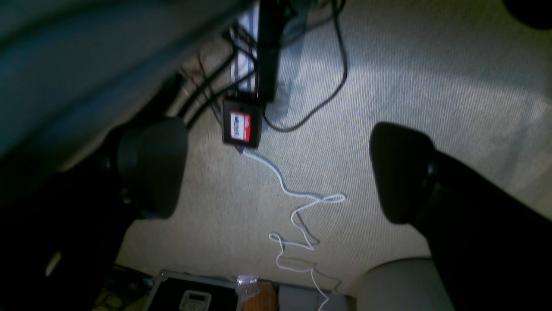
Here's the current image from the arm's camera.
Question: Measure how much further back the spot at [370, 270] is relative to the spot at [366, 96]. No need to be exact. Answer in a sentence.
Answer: I'd say 51 cm.

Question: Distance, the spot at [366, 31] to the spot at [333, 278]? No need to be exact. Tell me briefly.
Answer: Just about 113 cm.

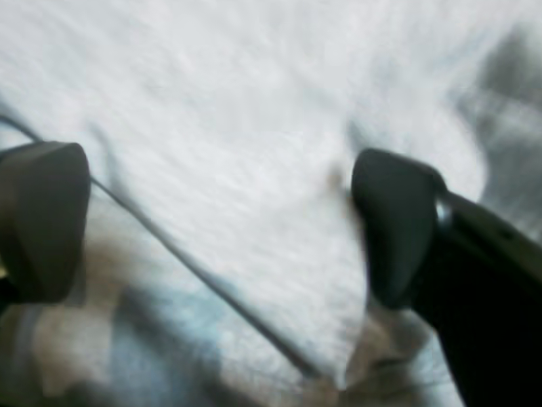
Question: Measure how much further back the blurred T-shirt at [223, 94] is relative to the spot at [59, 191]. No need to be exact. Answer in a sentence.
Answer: I'd say 5 cm.

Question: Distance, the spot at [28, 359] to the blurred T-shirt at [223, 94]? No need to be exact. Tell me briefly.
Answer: Just about 11 cm.

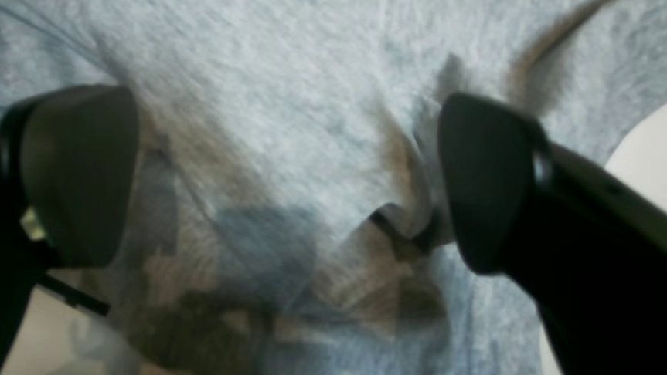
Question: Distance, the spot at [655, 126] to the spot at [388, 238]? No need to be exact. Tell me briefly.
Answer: Just about 12 cm.

